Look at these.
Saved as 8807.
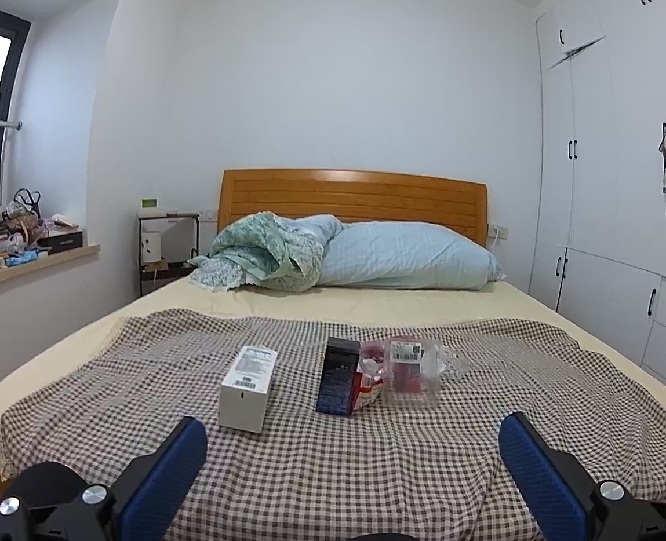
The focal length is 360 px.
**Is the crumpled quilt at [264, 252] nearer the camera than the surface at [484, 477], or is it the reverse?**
Weighing the crumpled quilt at [264, 252] against the surface at [484, 477] for camera distance, the nearer is the surface at [484, 477].

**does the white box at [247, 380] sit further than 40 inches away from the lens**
no

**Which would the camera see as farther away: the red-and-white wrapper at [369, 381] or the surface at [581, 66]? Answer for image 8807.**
Of the red-and-white wrapper at [369, 381] and the surface at [581, 66], the one farther from the camera is the surface at [581, 66].

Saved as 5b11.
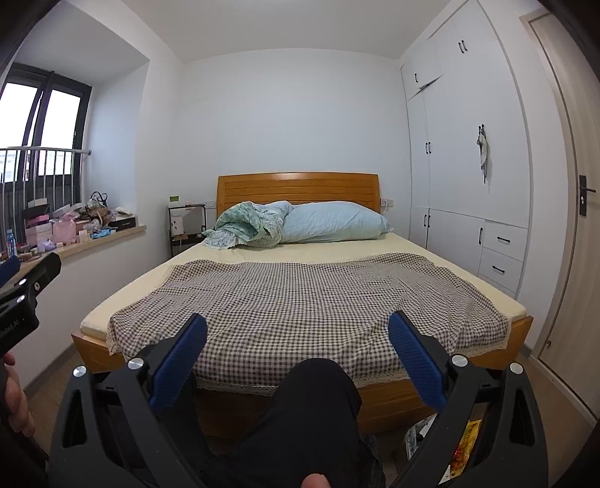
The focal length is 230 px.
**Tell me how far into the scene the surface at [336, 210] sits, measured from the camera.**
The surface at [336, 210] lies at roughly 72.2 inches from the camera.

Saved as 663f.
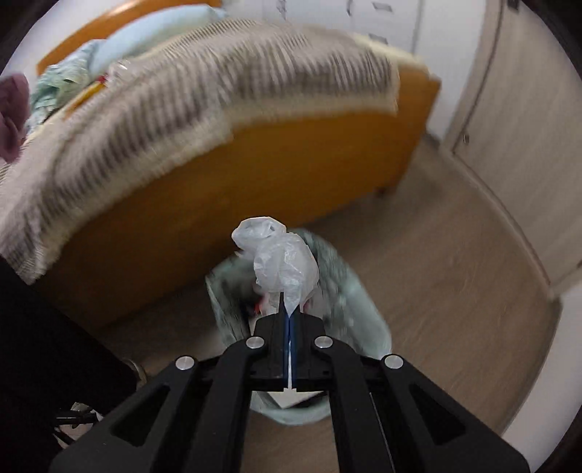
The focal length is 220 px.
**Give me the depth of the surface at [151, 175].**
The picture puts the surface at [151, 175] at a depth of 8.9 inches.

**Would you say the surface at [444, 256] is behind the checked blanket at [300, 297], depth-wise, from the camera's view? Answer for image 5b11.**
yes

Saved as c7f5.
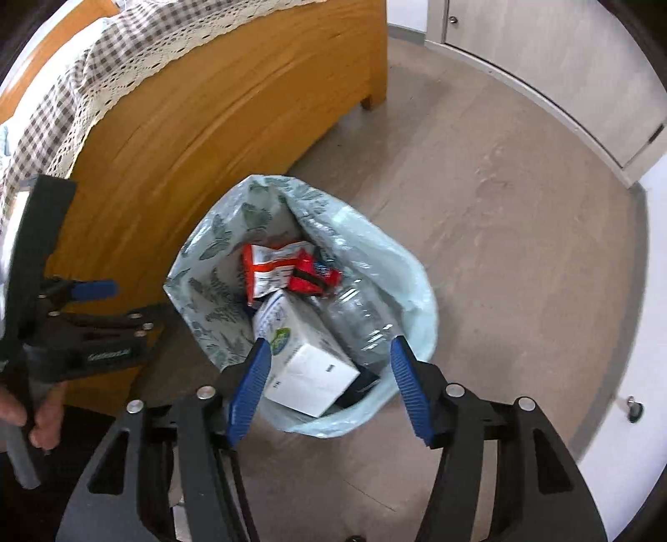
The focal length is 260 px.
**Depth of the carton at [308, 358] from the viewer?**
Relative to the camera, the carton at [308, 358] sits at a depth of 9.1 inches.

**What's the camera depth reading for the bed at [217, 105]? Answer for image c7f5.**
The scene depth at the bed at [217, 105] is 9.8 inches.

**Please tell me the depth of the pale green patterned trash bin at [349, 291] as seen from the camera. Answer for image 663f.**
Looking through the camera, the pale green patterned trash bin at [349, 291] is about 12.3 inches away.

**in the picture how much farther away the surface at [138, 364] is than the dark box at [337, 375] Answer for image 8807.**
The range offset of the surface at [138, 364] beyond the dark box at [337, 375] is 4.0 inches.

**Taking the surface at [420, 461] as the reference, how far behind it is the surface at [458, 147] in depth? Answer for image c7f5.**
Compared with the surface at [420, 461], the surface at [458, 147] is farther from the lens by 5.0 inches.

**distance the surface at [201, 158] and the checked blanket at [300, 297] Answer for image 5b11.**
The real-world distance between the surface at [201, 158] and the checked blanket at [300, 297] is approximately 84.4 inches.

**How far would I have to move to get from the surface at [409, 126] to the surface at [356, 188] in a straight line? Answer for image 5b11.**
The 3D distance between the surface at [409, 126] and the surface at [356, 188] comes to 42.3 inches.

